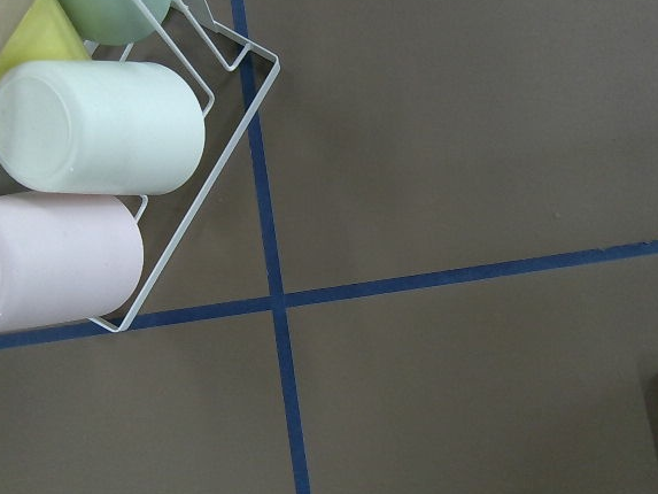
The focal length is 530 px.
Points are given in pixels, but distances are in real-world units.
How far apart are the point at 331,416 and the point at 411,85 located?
246 mm

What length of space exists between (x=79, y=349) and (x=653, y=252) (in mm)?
416

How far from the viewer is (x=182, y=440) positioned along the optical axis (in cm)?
37.4

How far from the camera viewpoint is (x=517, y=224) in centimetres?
38.6

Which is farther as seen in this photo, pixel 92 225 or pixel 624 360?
pixel 624 360

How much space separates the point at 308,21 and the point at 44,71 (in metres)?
0.223

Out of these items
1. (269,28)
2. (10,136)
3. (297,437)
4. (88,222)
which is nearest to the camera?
(10,136)

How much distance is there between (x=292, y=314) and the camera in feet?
1.252

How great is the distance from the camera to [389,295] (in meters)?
0.382

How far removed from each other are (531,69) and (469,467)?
28.9 cm

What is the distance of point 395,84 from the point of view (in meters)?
0.396

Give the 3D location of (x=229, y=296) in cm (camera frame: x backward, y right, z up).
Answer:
(-38.3, -7.2, -3.6)

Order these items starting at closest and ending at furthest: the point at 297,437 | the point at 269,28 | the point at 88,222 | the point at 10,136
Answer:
the point at 10,136 → the point at 88,222 → the point at 297,437 → the point at 269,28

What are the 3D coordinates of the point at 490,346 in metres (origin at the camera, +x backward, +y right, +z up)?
(-0.379, 0.114, -0.070)

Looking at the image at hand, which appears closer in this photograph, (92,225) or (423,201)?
(92,225)

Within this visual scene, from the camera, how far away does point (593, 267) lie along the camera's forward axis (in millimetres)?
383

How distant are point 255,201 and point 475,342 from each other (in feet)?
0.614

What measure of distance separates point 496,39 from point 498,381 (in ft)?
0.821

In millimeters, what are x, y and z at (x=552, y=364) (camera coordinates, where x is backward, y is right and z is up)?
(-377, 157, -83)

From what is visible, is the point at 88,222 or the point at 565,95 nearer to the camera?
the point at 88,222

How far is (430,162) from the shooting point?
0.391 meters

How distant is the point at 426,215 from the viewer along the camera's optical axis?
38.7 centimetres

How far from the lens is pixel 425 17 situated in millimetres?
400
